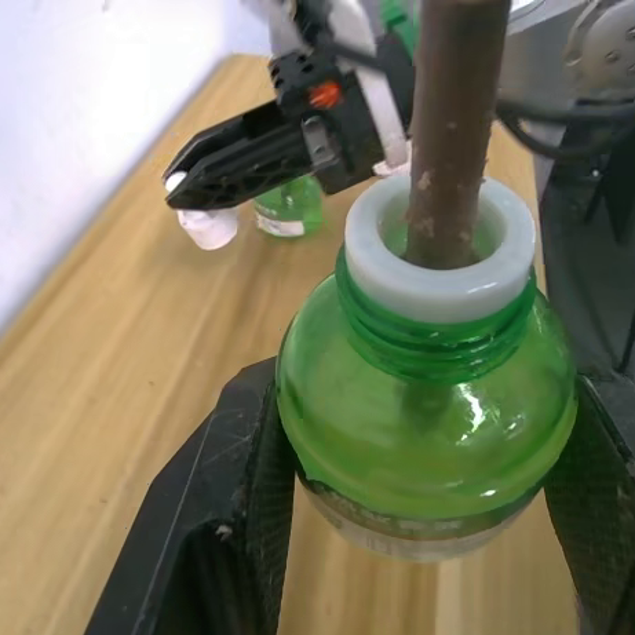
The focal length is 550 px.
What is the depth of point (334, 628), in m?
0.207
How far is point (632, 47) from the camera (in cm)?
20.4
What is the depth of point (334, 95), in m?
0.221
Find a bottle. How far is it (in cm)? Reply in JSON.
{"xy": [426, 382], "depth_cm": 6.3}
